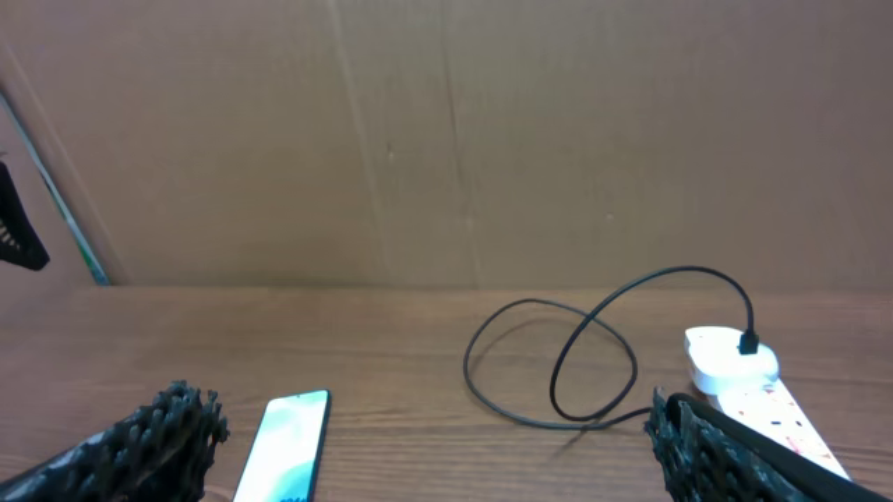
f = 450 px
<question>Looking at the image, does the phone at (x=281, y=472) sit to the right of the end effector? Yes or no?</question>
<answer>no</answer>
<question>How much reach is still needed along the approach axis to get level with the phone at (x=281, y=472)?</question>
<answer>The phone at (x=281, y=472): 234 mm.</answer>
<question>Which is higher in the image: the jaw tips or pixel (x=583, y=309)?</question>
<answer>Pixel (x=583, y=309) is higher in the image.</answer>
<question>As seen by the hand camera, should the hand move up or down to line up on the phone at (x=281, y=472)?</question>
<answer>Shift down, then it points at the phone at (x=281, y=472).</answer>
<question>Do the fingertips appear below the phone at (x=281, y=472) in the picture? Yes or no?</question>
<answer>No.</answer>
